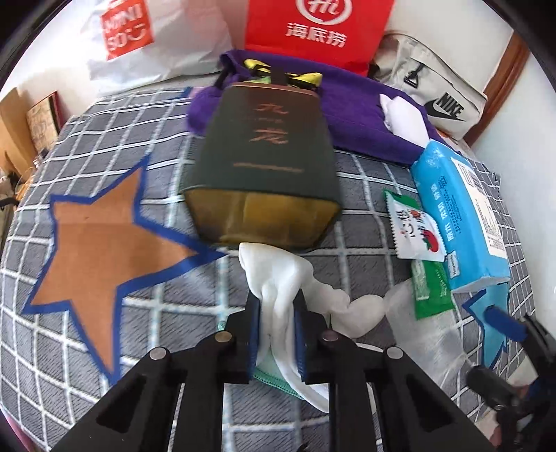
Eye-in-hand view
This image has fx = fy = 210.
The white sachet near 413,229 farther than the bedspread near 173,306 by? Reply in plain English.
The white sachet near 413,229 sits 3.6 cm further back.

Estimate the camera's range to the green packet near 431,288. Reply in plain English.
Approximately 13.4 cm.

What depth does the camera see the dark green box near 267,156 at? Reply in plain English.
About 9.9 cm from the camera.

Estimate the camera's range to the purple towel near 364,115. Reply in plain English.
I'd estimate 24.7 cm.

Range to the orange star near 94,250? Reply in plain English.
12.0 cm, roughly.

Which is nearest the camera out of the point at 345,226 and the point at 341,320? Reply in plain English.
Closer: the point at 341,320

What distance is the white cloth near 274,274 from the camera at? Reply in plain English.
Its depth is about 11.4 cm.

